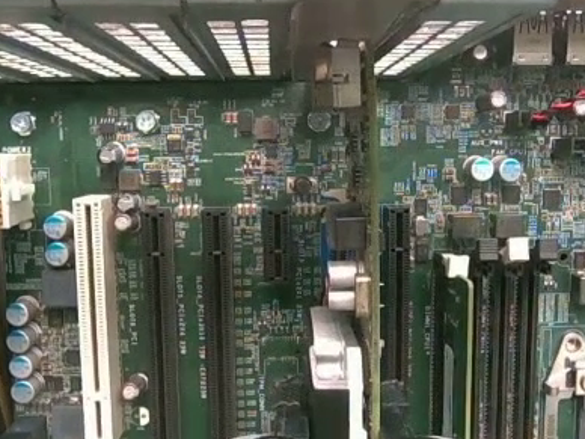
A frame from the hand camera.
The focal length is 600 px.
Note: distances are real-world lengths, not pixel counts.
The Euclidean distance from the point at 42,3 to the point at 481,106 measures 6.0 in.
The distance between the lens and the point at 42,3 is 3.8 in.
The depth of the point at 481,106 is 8.1 in.
